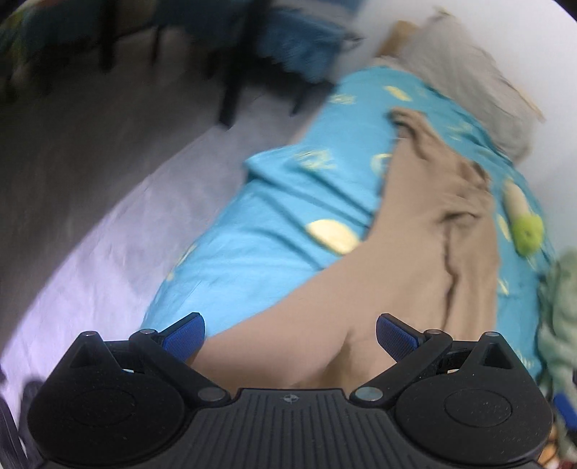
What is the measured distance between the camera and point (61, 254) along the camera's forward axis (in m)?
0.490

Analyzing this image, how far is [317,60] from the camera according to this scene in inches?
31.12

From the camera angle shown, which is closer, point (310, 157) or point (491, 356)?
point (491, 356)

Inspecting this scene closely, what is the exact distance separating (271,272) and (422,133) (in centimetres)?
37.8

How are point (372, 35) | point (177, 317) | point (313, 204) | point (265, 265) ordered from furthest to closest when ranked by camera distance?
point (372, 35) > point (313, 204) > point (265, 265) > point (177, 317)

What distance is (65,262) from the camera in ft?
1.601

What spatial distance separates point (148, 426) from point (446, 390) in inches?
2.87

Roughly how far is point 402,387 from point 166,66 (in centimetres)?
137.4

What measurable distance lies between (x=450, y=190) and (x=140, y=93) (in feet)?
3.586

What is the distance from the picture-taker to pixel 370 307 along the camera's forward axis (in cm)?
22.9

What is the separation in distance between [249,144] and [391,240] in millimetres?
733

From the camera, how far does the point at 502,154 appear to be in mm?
790

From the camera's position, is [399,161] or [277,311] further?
[399,161]

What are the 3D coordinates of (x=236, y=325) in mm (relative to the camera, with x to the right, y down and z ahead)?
(-40, 55, 193)

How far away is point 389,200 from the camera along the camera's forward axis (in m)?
0.297

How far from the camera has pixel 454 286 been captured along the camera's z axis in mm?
282

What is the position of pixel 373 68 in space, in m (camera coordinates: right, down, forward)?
(0.234, -0.522, 0.612)

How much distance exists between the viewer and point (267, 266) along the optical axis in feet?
0.753

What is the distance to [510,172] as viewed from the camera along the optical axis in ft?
2.425

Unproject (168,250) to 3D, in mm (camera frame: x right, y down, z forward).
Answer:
(-296, -3, 606)

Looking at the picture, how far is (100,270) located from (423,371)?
0.666 m

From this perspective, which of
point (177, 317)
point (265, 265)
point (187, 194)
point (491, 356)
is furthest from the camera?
point (187, 194)

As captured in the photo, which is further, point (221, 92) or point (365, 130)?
point (221, 92)
